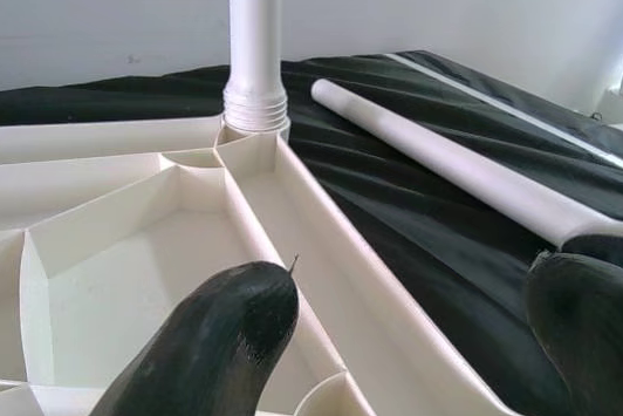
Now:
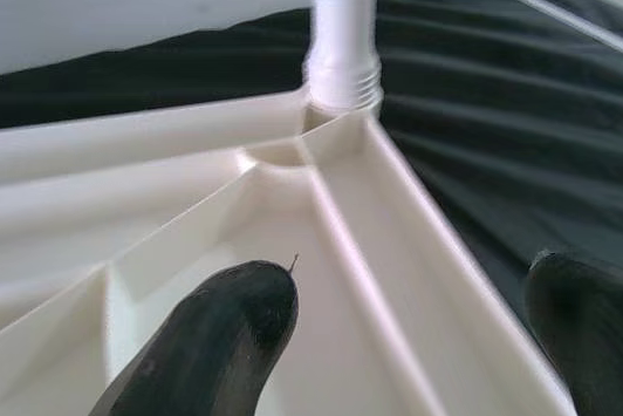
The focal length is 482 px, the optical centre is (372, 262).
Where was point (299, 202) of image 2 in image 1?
[214, 202]
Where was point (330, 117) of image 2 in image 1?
[244, 135]
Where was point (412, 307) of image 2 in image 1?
[308, 282]
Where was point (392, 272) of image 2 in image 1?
[291, 257]
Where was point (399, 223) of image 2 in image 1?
[299, 222]
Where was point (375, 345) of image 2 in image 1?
hidden
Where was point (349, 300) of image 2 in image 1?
hidden
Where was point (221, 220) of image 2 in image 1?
[137, 216]
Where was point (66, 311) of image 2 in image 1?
out of view
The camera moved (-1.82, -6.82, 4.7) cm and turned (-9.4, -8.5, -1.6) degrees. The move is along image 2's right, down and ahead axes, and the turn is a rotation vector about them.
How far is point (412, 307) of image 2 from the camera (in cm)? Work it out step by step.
In image 1: (308, 282)
Lens distortion: small
Without the rotation = (308, 282) rotated by (9.4, 8.5, 1.6) degrees = (380, 202)
Disparity in y = 202 - 307 = -105 px
Pixels from centre = 202 - 262 = -60 px
Depth = (focal length · move down - pixels from centre · move ahead) / disparity = (482 · (-6.82) - (-60) · 4.7) / (-105) = (-3287.24 - (-282)) / (-105) = -3005.24 / (-105) = 28.6 cm
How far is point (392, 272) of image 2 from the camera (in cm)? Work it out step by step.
In image 1: (291, 257)
Lens distortion: small
Without the rotation = (291, 257) rotated by (9.4, 8.5, 1.6) degrees = (364, 176)
Disparity in y = 176 - 272 = -96 px
Pixels from centre = 176 - 262 = -86 px
Depth = (focal length · move down - pixels from centre · move ahead) / disparity = (482 · (-6.82) - (-86) · 4.7) / (-96) = (-3287.24 - (-404.2)) / (-96) = -2883.04 / (-96) = 30.0 cm
